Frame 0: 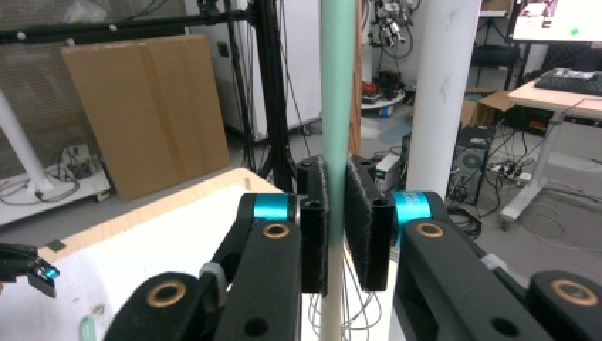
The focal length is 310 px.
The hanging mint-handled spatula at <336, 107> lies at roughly 9 cm from the camera.
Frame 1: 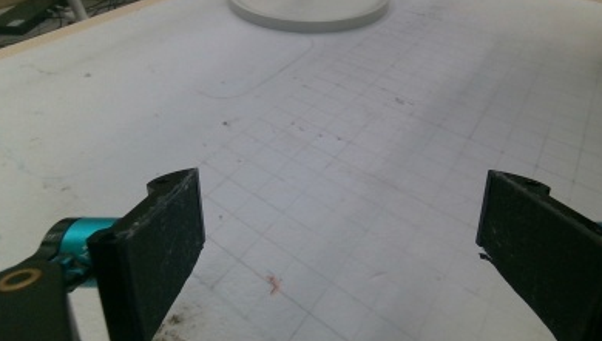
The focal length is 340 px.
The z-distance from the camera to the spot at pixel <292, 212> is 21 cm.
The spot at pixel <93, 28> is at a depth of 38 cm.
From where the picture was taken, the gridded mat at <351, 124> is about 26 cm away.
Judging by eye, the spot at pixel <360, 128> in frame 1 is 26 cm from the camera.
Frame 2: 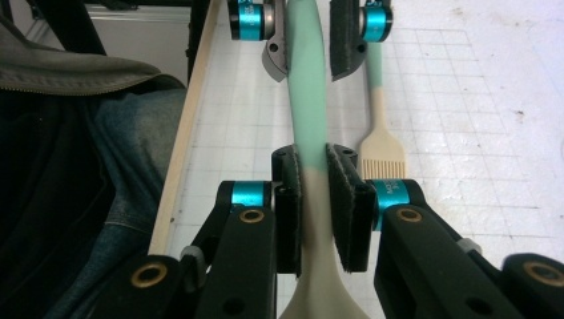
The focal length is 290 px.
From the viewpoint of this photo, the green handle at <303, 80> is 10 cm away.
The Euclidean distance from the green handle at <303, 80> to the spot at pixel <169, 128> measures 25 cm.
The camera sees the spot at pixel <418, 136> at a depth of 22 cm.
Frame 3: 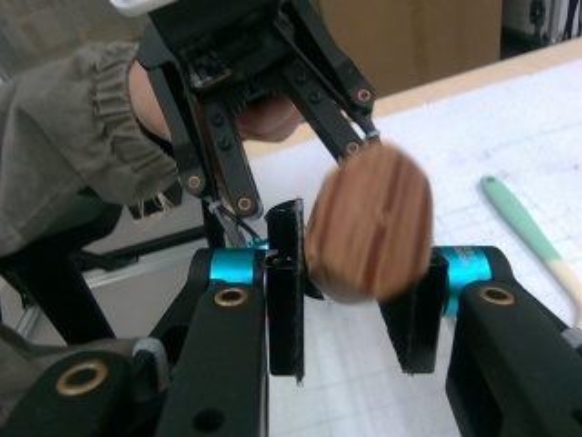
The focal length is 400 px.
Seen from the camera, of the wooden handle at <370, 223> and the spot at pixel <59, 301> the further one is the spot at pixel <59, 301>.
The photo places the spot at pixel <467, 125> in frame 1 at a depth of 26 cm.
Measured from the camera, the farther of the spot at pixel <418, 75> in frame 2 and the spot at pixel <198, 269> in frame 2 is the spot at pixel <418, 75> in frame 2.
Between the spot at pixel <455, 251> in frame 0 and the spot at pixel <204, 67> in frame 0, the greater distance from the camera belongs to the spot at pixel <204, 67> in frame 0.
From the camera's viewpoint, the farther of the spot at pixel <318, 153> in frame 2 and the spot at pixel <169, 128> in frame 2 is the spot at pixel <169, 128> in frame 2.
